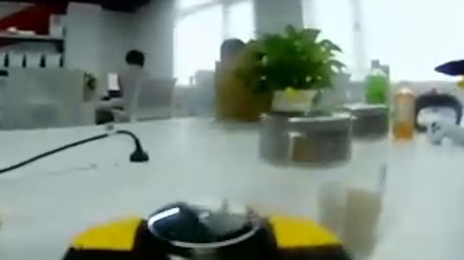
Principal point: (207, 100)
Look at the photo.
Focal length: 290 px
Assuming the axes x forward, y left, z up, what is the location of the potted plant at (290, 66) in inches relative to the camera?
[37.7, -11.1, 3.3]
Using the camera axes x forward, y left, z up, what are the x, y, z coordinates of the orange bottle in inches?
[25.3, -20.6, -1.0]
